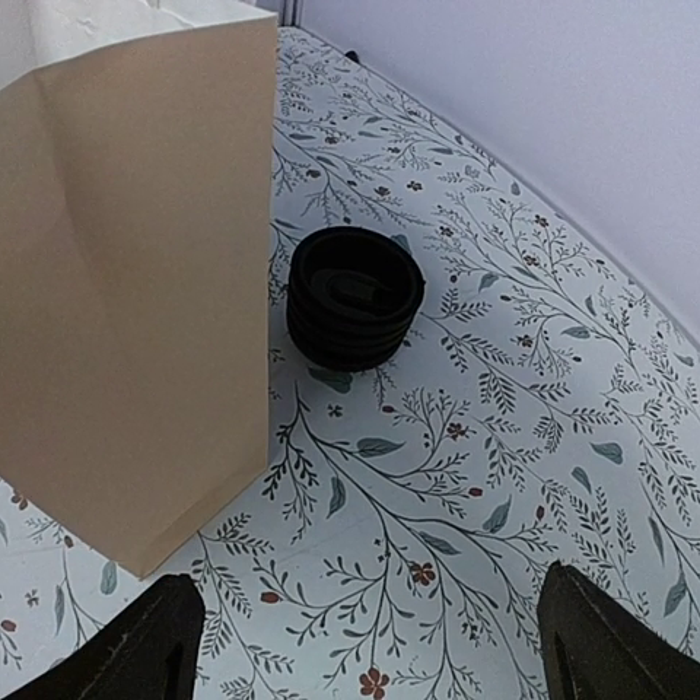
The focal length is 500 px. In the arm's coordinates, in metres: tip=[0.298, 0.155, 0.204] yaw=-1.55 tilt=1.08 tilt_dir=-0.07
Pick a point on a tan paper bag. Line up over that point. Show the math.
Tan paper bag: pixel (82, 226)
Where the gripper would land: (311, 638)
Gap right in the image ≈ -0.070 m
Gap up in the image ≈ 0.069 m
Image right, in the arm's axes = (cos(yaw), sin(yaw)) = (cos(-1.55), sin(-1.55)) = (0.021, -1.000)
Image up, in the arm's axes = (-sin(yaw), cos(yaw)) = (1.000, 0.021)
Move = gap right × image right + gap up × image up = -0.070 × (0.021, -1.000) + 0.069 × (1.000, 0.021) = (0.068, 0.071) m
New position = tip + move = (0.298, 0.155) + (0.068, 0.071) = (0.366, 0.226) m
Length of the move = √(0.068² + 0.071²) = 0.098 m
Already lined up (within 0.02 m)? 0.098 ≥ 0.02, so no
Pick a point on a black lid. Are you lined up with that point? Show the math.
Black lid: pixel (353, 283)
Where the gripper would land: (311, 638)
Gap right in the image ≈ 0.018 m
Gap up in the image ≈ 0.222 m
Image right, in the arm's axes = (cos(yaw), sin(yaw)) = (cos(-1.55), sin(-1.55)) = (0.021, -1.000)
Image up, in the arm's axes = (-sin(yaw), cos(yaw)) = (1.000, 0.021)
Move = gap right × image right + gap up × image up = 0.018 × (0.021, -1.000) + 0.222 × (1.000, 0.021) = (0.222, -0.013) m
New position = tip + move = (0.298, 0.155) + (0.222, -0.013) = (0.520, 0.142) m
Length of the move = √(0.222² + (-0.013)²) = 0.222 m
Lined up (within 0.02 m)? 0.222 ≥ 0.02, so no
